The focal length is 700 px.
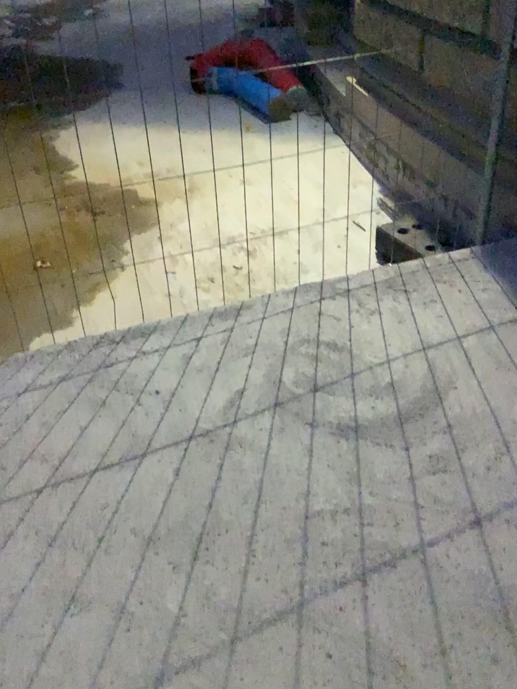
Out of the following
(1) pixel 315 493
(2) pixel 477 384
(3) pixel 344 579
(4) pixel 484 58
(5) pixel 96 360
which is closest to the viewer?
(3) pixel 344 579

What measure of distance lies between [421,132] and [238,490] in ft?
8.10

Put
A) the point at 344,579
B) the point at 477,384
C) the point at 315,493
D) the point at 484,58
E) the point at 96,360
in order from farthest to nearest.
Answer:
the point at 484,58 → the point at 96,360 → the point at 477,384 → the point at 315,493 → the point at 344,579

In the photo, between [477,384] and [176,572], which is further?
[477,384]

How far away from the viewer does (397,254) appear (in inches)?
132

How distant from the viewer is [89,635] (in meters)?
1.51

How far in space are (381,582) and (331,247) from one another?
7.20 feet

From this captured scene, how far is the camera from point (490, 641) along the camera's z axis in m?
1.44

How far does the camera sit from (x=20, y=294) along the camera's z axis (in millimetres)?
3110

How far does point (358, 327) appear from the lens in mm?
2386

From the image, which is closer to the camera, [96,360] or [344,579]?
[344,579]

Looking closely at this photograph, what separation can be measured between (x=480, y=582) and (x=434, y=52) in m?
2.67

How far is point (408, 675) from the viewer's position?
140cm

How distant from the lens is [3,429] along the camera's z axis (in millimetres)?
2079

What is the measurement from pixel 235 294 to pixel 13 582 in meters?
1.72

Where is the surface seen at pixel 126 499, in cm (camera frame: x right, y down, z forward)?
(-34, 40, 182)

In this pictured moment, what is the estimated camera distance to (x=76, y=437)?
6.65 feet

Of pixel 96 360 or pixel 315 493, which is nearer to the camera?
pixel 315 493

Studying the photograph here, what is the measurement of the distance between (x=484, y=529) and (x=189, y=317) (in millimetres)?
1309

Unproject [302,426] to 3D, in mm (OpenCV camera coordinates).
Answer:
(123, 234, 2000)

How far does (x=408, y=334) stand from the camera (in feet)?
7.67

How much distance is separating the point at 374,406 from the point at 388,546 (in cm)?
50

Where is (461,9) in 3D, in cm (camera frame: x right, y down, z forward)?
(89, -148, 306)
